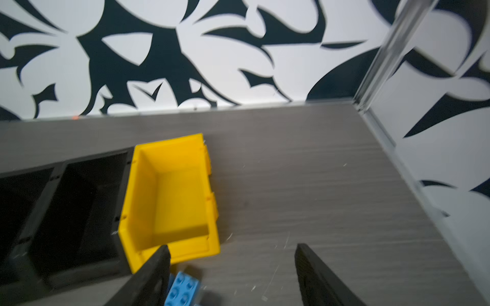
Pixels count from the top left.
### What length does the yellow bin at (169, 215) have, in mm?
181 mm

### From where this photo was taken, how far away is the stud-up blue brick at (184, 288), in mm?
230 mm

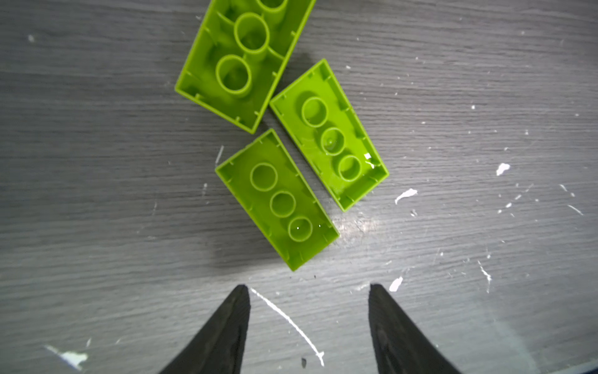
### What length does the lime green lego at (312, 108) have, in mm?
64 mm

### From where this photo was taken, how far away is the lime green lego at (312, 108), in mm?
101 mm

